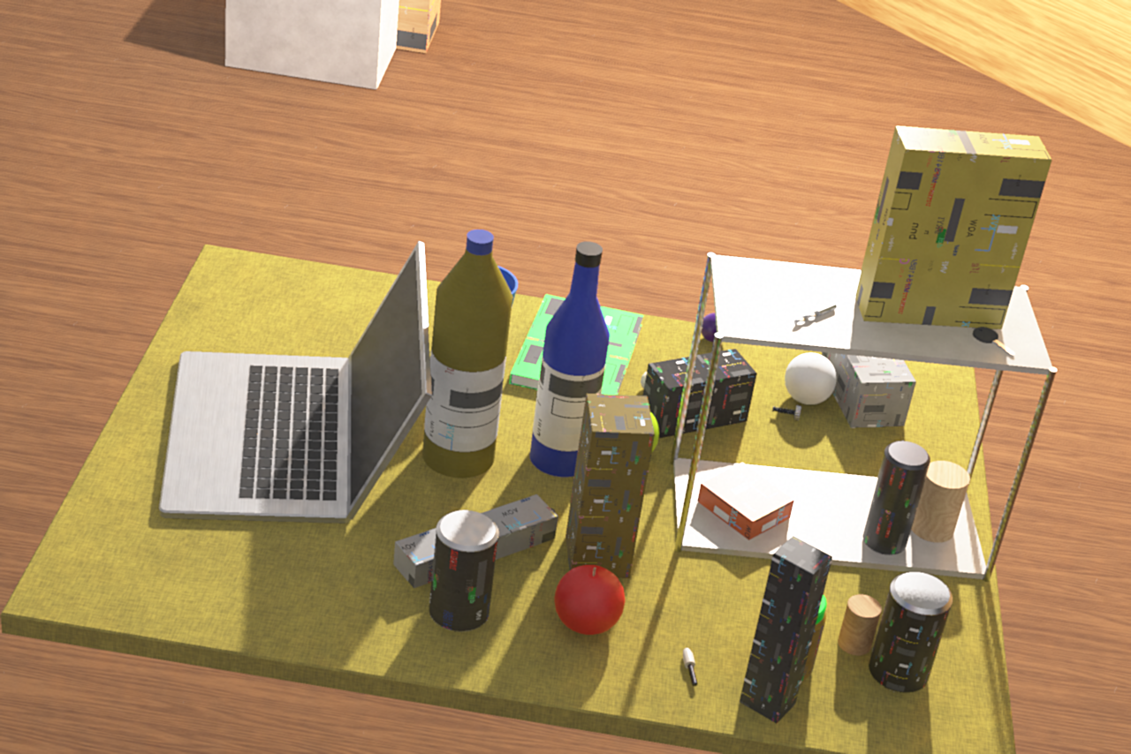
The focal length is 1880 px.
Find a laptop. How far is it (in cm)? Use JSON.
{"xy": [299, 420], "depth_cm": 227.9}
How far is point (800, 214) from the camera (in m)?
4.237
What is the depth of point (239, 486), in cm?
216.4
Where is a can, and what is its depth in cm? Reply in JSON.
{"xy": [463, 570], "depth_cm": 196.9}
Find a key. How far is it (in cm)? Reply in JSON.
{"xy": [990, 338], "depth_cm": 205.5}
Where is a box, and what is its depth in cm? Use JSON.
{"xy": [872, 389], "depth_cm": 238.6}
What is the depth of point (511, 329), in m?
2.516
